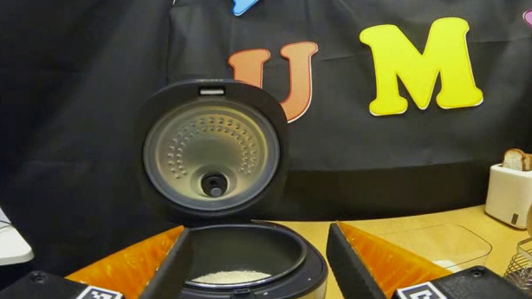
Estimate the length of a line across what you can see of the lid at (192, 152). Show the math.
Physical span ≈ 20.9 cm
Endpoints: (137, 152), (286, 152)
Span in pixels = 286 − 137 = 149 px
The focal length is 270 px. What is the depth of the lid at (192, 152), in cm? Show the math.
Distance from the camera = focal length × physical span ÷ span in pixels = 270 × 20.9 ÷ 149 = 37.9 cm
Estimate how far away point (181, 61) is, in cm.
100.4
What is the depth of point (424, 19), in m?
0.626
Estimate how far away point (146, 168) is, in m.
0.346
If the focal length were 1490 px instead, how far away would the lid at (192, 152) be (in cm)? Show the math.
Distance from the camera = focal length × physical span ÷ span in pixels = 1490 × 20.9 ÷ 149 = 209.0 cm
